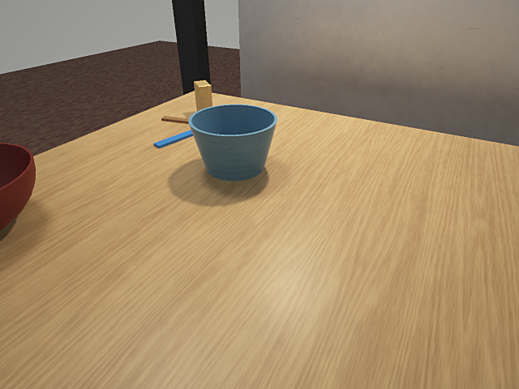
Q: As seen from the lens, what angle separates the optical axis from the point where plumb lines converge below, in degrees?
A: Roughly 57 deg
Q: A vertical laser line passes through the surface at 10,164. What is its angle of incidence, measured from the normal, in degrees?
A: Roughly 68 deg
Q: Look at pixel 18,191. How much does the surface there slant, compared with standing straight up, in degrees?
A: Roughly 14 deg
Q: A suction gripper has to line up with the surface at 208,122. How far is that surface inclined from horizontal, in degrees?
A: Roughly 77 deg
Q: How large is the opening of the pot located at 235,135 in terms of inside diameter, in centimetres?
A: Roughly 11.4cm
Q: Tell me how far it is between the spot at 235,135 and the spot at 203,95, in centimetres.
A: Roughly 26.8cm
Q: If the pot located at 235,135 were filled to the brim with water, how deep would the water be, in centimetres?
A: Roughly 6.7cm
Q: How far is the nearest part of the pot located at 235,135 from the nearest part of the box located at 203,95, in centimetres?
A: Roughly 14.7cm
